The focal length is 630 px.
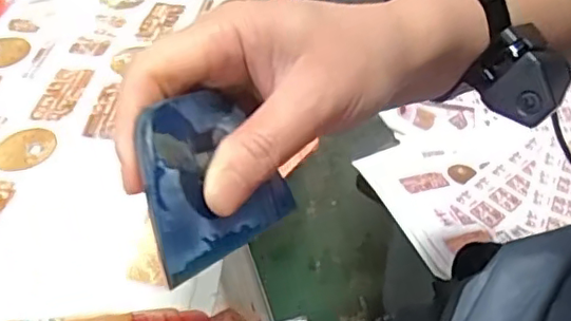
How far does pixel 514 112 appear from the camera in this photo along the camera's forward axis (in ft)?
0.978

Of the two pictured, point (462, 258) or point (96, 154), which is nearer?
point (96, 154)

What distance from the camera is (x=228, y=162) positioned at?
223 mm

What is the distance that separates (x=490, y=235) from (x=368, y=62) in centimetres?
48.6

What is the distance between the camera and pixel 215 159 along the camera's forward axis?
22.4cm

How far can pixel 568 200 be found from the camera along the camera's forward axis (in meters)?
0.726

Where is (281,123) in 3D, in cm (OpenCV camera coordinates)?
(-0.2, -1.4, 23.3)

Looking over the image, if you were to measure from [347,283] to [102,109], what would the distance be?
2.752 feet

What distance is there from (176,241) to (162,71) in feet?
0.205

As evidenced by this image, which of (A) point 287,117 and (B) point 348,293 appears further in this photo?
(B) point 348,293

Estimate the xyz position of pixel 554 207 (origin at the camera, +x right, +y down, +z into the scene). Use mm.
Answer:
(314, 55, 720)

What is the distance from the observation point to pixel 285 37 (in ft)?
0.786

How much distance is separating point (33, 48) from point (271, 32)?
308 mm

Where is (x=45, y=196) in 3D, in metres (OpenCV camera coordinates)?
(-0.140, 0.021, 0.374)

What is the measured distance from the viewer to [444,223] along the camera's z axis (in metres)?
0.680

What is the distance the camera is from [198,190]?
222mm

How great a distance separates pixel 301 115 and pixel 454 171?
1.834ft

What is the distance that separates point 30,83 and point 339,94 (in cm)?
29.1

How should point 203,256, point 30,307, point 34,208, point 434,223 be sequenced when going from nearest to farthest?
point 203,256, point 30,307, point 34,208, point 434,223

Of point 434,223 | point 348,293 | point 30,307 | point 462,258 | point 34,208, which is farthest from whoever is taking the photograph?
point 348,293

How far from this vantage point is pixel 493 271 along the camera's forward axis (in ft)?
1.248

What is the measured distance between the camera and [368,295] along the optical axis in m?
1.194

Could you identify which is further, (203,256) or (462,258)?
(462,258)
